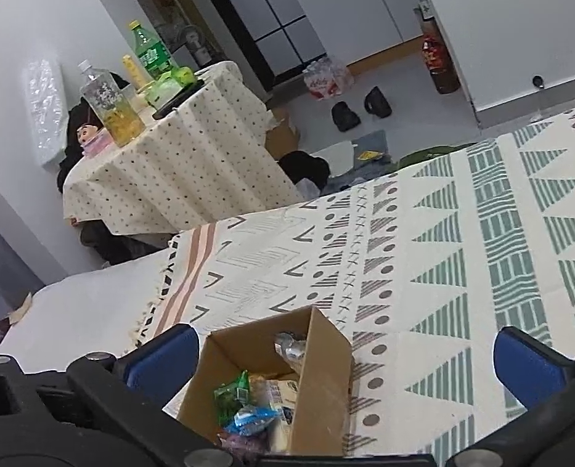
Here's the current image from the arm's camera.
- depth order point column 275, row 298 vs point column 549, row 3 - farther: Point column 549, row 3
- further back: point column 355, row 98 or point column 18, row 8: Point column 355, row 98
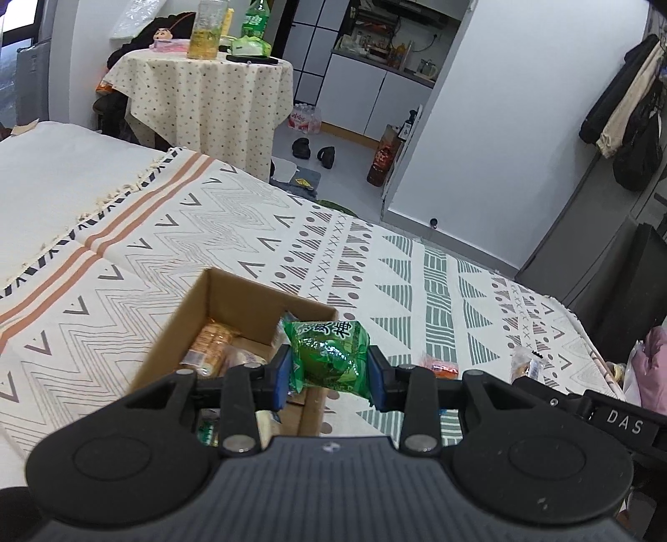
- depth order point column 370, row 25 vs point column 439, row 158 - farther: Point column 370, row 25
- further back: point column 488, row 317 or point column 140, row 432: Point column 488, row 317
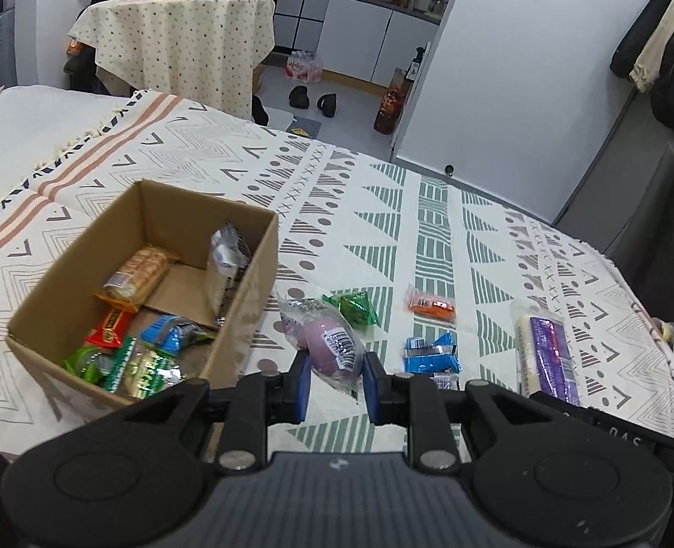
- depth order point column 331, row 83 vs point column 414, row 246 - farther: Point column 331, row 83
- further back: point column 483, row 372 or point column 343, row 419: Point column 483, row 372
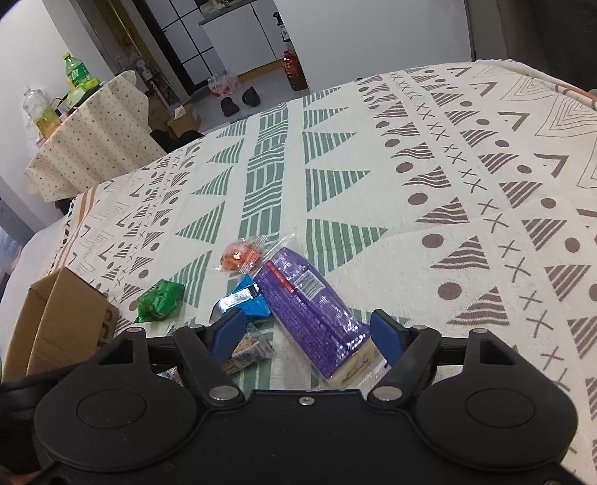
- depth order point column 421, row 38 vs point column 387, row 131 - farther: Point column 421, row 38
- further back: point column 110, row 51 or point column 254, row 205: Point column 110, row 51
